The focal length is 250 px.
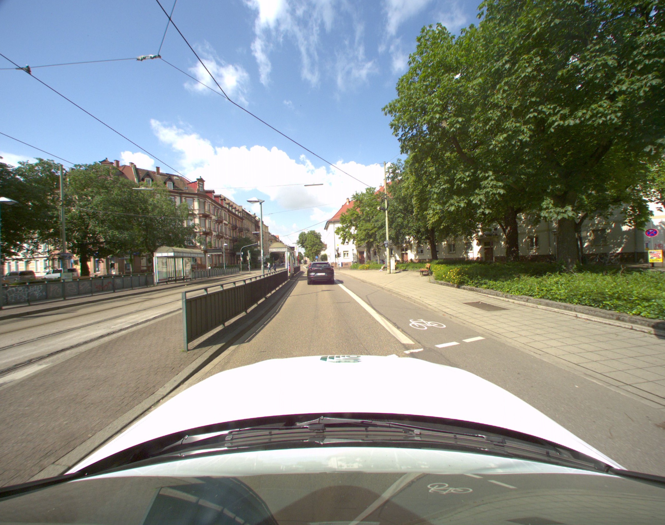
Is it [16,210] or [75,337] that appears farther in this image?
[16,210]

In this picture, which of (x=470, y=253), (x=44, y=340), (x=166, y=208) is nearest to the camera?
(x=44, y=340)

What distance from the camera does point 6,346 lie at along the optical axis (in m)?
4.93

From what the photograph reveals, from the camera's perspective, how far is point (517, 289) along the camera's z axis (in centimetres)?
787

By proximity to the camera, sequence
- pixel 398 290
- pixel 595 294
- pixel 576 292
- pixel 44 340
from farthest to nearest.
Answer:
1. pixel 398 290
2. pixel 576 292
3. pixel 595 294
4. pixel 44 340

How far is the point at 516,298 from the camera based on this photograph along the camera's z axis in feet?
25.1

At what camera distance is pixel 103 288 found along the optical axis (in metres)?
13.8

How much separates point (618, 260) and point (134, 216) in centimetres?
4956

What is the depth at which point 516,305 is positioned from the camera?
23.6 ft

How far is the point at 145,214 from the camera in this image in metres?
30.5

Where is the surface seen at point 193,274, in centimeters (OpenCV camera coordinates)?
(-1408, 130, 2431)

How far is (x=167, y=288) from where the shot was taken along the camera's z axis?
16631 millimetres

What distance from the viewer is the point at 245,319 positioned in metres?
6.22

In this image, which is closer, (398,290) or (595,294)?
(595,294)

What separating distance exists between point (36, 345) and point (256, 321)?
4167mm

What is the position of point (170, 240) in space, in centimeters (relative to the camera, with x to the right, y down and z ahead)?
(-2270, -274, 3389)

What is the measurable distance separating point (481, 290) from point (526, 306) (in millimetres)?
2208

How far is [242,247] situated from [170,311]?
59883 mm

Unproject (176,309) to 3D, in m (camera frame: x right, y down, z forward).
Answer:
(-5.50, 1.64, 8.50)

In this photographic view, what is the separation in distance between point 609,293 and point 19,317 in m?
16.7

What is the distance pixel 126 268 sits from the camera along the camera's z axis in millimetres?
42658

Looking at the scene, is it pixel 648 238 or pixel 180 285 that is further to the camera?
pixel 648 238

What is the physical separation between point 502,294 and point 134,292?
1764 centimetres
